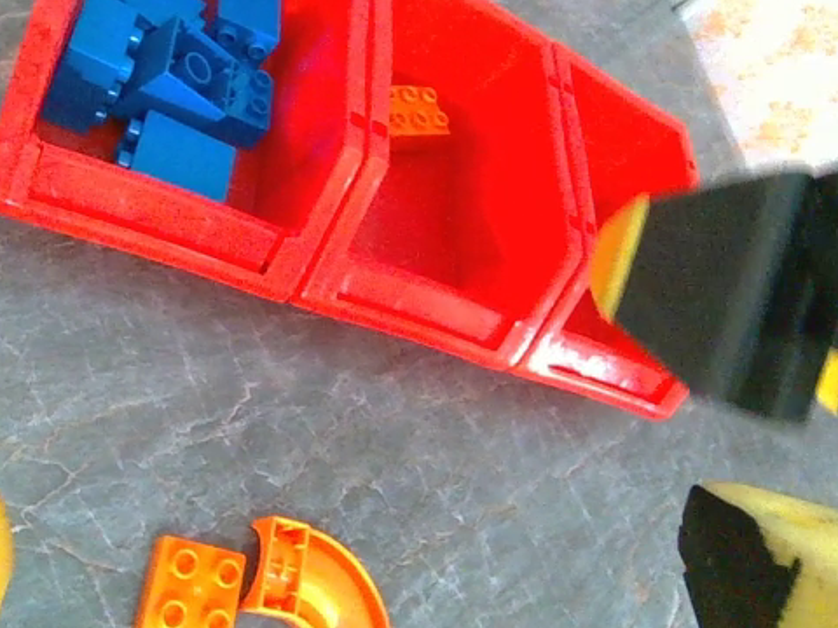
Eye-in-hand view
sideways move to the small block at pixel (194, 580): left: 2 in
